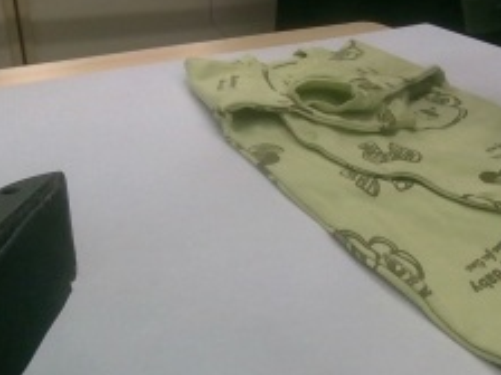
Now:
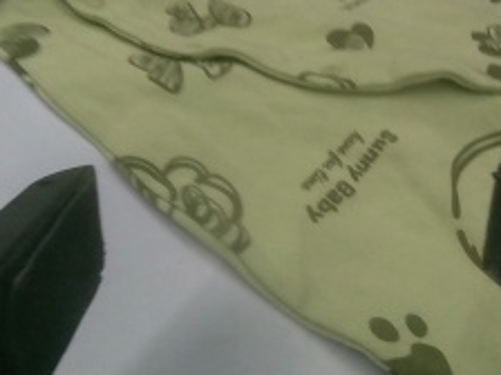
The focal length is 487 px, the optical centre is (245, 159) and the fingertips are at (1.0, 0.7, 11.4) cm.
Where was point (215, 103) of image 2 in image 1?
[402, 207]
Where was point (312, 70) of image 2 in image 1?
[472, 193]
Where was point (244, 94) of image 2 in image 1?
[423, 204]
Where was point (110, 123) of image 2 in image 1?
[330, 209]
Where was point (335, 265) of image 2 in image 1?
[494, 319]
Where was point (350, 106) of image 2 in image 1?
[500, 220]
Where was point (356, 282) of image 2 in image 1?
out of view
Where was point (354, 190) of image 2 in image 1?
out of view
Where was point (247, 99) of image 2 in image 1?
[424, 207]
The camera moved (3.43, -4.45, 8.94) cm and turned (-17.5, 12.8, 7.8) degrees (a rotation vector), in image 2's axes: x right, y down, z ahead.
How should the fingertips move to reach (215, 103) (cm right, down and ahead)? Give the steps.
Same point in image 1: (402, 207)
Lens distortion: small
Corrected for the turn = (402, 207) rotated by (17.5, -12.8, -7.8) degrees = (285, 44)
Shift in x = 285 - 215 = 70 px
Pixels from centre = 285 - 245 = 40 px
Depth = (focal length * move right - pixels from centre * move ahead) / shift = (487 * 3.43 - 40 * 8.94) / 70 = (1670.41 - 357.6) / 70 = 1312.81 / 70 = 18.8 cm
Right of the camera = (x - centre x) * depth / focal length = (215 - 245) * 18.8 / 487 = -1.2 cm
Down from the camera = (y - centre y) * depth / focal length = (103 - 159) * 18.8 / 487 = -2.2 cm
Offset = (right, down, depth) - fingertips = (-1.2, -2.2, 18.8) - (1.0, 0.7, 11.4) = (-2.2, -2.9, 7.4) cm
If I closed now, would that point be between the fingertips? no
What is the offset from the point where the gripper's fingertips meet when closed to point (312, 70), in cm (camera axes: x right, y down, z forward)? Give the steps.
Same point in image 1: (472, 193)
Lens distortion: small
Corrected for the turn = (472, 193) rotated by (17.5, -12.8, -7.8) degrees = (347, 22)
Shift in y = 22 - 70 = -48 px
Pixels from centre = 22 - 159 = -137 px
Depth = (focal length * move down - pixels from centre * move ahead) / shift = (487 * (-4.45) - (-137) * 8.94) / (-48) = (-2167.15 - (-1224.78)) / (-48) = -942.37 / (-48) = 19.6 cm
Right of the camera = (x - centre x) * depth / focal length = (312 - 245) * 19.6 / 487 = 2.7 cm
Down from the camera = (y - centre y) * depth / focal length = (70 - 159) * 19.6 / 487 = -3.6 cm
Offset = (right, down, depth) - fingertips = (2.7, -3.6, 19.6) - (1.0, 0.7, 11.4) = (1.7, -4.3, 8.2) cm
If I closed now, would that point be between the fingertips? no
